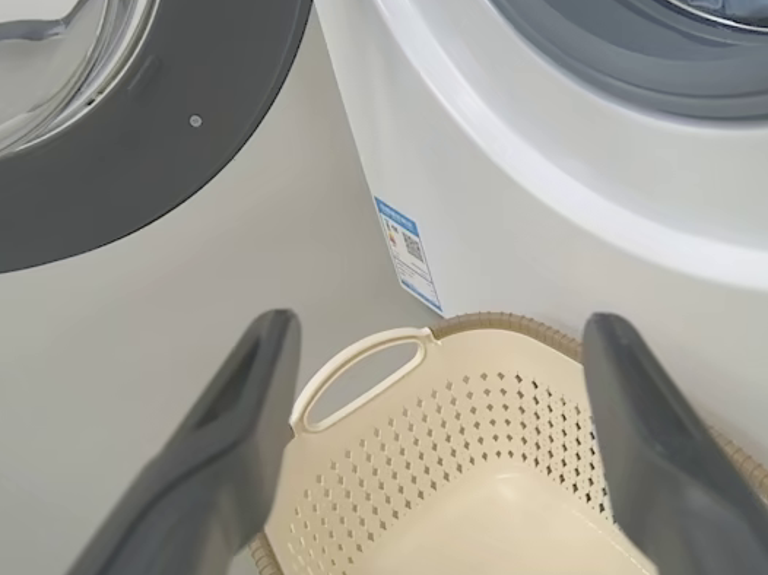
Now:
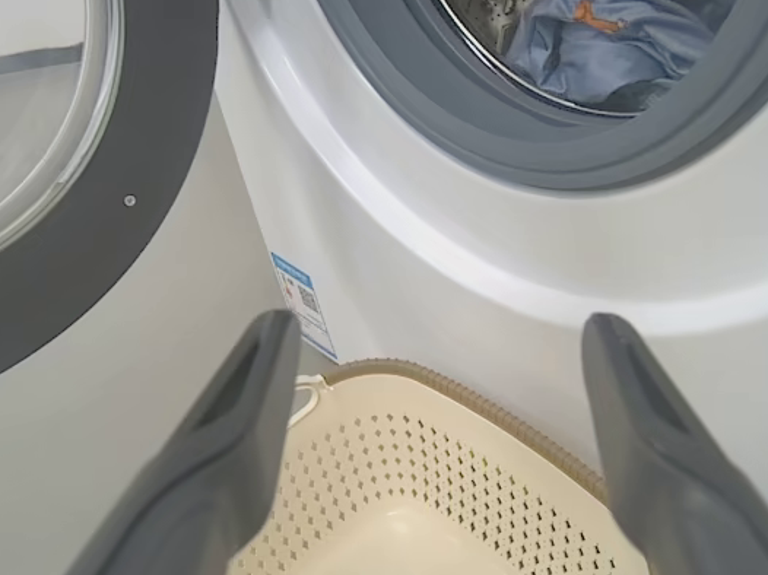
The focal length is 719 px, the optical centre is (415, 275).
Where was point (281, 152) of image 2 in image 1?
[389, 86]
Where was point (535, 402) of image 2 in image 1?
[668, 366]
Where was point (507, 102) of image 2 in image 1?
[650, 20]
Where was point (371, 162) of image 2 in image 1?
[489, 95]
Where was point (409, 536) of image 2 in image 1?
[517, 501]
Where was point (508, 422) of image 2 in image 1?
hidden
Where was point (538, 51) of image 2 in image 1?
out of view
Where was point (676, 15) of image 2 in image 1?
out of view
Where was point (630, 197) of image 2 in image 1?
out of view
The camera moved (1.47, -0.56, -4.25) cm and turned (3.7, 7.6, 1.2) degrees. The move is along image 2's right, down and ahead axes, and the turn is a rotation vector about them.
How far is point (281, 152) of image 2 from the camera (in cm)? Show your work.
In image 1: (389, 86)
Lens distortion: small
With the camera's turn undone = (389, 86) rotated by (-3.7, -7.6, -1.2) degrees = (290, 134)
Parallax in y = 134 − 152 = -18 px
Pixels from centre = 134 − 275 = -141 px
Depth = (focal length × move down − pixels from centre × move ahead) / parallax = (719 × (-0.56) − (-141) × (-4.25)) / (-18) = (-402.64 − 599.25) / (-18) = -1001.89 / (-18) = 55.7 cm
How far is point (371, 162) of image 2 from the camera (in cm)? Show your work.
In image 1: (489, 95)
Lens distortion: small
With the camera's turn undone = (489, 95) rotated by (-3.7, -7.6, -1.2) degrees = (390, 144)
Parallax in x = 390 − 371 = 19 px
Pixels from centre = 390 − 415 = -25 px
Depth = (focal length × move right − pixels from centre × move ahead) / parallax = (719 × 1.47 − (-25) × (-4.25)) / 19 = (1056.93 − 106.25) / 19 = 950.68 / 19 = 50.0 cm
